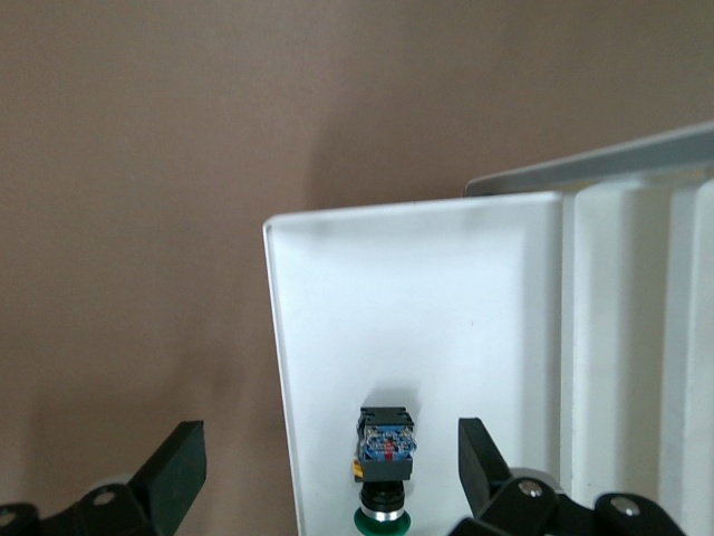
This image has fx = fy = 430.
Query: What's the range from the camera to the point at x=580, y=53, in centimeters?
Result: 36.8cm
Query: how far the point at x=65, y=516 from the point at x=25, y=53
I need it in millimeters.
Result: 355mm
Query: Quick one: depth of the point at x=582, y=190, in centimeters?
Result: 24.9cm
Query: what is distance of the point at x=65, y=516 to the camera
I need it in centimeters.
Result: 10.3cm
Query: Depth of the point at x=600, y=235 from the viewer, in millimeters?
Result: 254mm
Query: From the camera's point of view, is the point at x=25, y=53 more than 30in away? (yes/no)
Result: No
